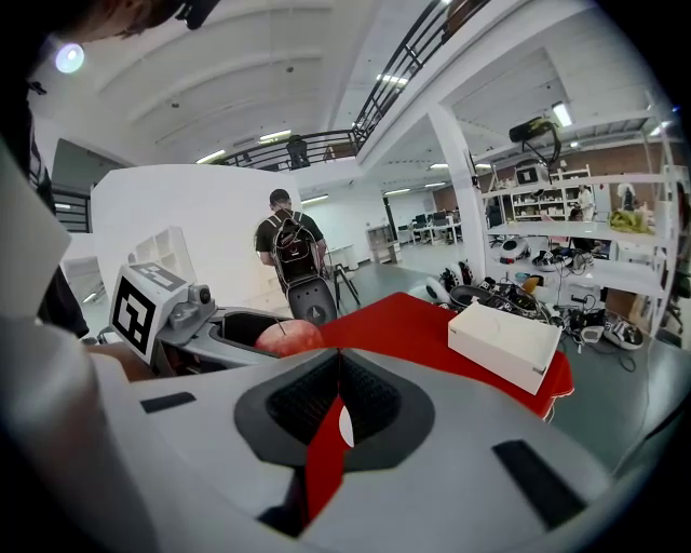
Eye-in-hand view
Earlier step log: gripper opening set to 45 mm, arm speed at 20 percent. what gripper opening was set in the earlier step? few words 45 mm
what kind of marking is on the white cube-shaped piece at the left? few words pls black and white square fiducial marker
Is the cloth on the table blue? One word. No
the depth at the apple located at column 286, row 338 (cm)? ~16 cm
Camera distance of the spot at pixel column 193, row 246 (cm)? ~169 cm
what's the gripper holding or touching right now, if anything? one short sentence The gripper at the left appears to have a round red fruit at its jaws.
